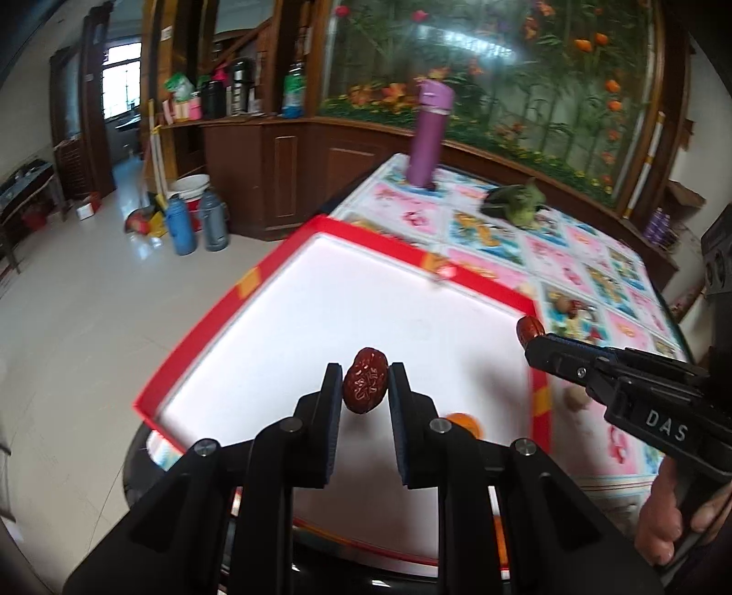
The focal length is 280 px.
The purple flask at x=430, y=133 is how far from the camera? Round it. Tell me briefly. The depth is 45 cm.
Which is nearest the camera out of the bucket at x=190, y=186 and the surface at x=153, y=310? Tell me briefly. The surface at x=153, y=310 is in front.
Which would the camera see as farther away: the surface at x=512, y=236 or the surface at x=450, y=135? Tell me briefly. The surface at x=450, y=135 is deeper.
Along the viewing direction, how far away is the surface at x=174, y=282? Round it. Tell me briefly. The depth is 126 cm.
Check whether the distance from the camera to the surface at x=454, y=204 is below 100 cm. Yes.
